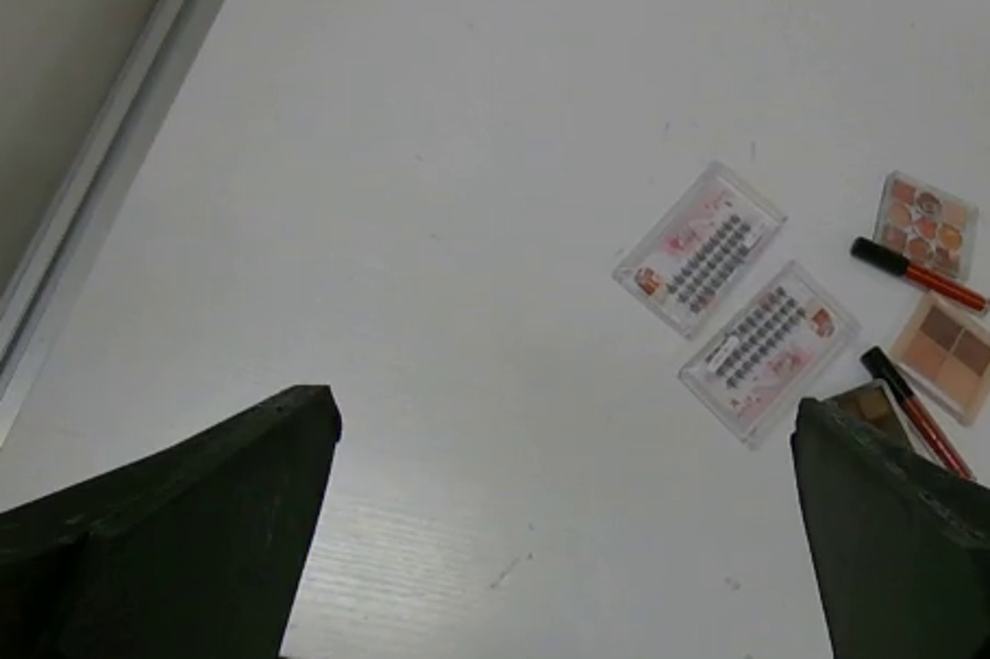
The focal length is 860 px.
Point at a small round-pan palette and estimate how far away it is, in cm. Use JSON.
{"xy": [925, 222], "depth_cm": 60.9}
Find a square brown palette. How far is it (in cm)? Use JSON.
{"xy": [954, 357], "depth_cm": 57.0}
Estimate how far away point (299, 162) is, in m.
0.52
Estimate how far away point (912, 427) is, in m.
0.54
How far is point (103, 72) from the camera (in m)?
0.53
